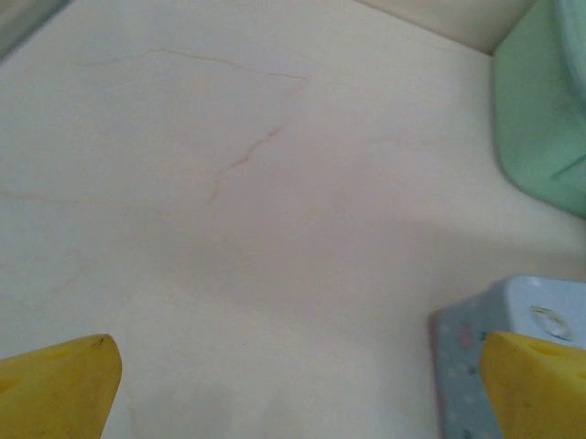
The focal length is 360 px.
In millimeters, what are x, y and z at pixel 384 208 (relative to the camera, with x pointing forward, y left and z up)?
(278, -70, 7)

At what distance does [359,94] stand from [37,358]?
0.316 meters

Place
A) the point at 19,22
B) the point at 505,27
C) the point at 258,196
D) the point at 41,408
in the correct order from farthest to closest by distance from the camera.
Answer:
1. the point at 505,27
2. the point at 19,22
3. the point at 258,196
4. the point at 41,408

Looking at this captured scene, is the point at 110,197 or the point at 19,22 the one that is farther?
the point at 19,22

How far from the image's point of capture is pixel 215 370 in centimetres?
20.1

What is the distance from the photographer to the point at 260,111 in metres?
0.296

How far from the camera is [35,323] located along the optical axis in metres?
0.192

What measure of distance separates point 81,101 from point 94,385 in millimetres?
246

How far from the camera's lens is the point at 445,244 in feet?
0.903

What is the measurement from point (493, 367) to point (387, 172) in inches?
8.85

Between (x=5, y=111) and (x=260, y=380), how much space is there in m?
0.249

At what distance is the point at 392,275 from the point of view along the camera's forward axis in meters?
0.253

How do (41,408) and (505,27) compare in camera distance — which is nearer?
(41,408)

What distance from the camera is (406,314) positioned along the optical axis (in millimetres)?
242

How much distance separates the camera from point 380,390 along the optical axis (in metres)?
0.215

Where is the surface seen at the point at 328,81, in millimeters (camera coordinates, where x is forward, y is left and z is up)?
(331, -32, 125)

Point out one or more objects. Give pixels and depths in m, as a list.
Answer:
- green box [546,109]: 0.286 m

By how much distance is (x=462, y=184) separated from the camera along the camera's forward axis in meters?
0.309
